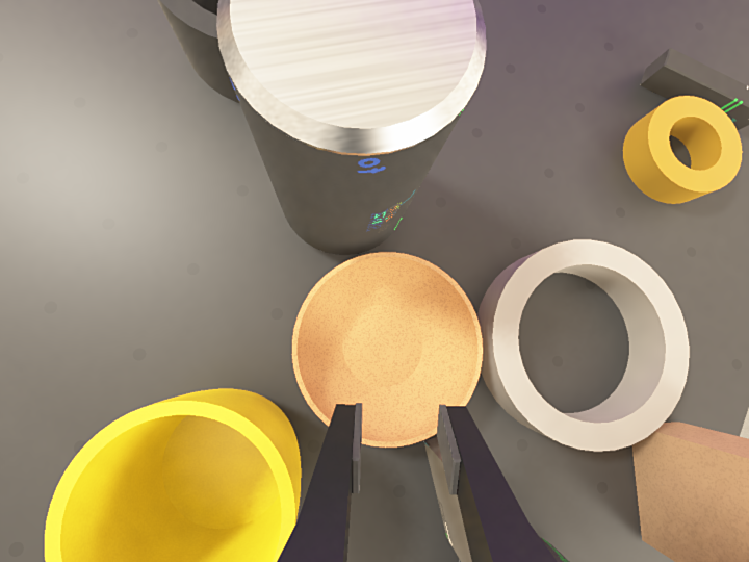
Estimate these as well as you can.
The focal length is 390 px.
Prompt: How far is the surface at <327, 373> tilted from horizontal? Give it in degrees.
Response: 38 degrees

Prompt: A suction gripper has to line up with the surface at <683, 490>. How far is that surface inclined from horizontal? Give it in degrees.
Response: 90 degrees

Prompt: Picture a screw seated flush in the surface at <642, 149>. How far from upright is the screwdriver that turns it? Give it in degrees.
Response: 90 degrees

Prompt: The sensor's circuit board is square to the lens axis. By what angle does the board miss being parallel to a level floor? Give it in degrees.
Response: 10 degrees

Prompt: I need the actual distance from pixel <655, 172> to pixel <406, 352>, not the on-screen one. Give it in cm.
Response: 17.0 cm

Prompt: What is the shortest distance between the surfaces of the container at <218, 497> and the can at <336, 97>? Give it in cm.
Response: 7.3 cm

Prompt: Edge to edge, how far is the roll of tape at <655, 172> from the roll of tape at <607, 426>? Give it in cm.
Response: 5.2 cm

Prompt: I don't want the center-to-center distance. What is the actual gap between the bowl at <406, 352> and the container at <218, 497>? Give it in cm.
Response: 1.2 cm

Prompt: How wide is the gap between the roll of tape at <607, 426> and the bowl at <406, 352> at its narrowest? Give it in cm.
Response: 0.6 cm

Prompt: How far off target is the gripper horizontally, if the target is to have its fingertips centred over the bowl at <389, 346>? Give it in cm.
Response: 2.3 cm

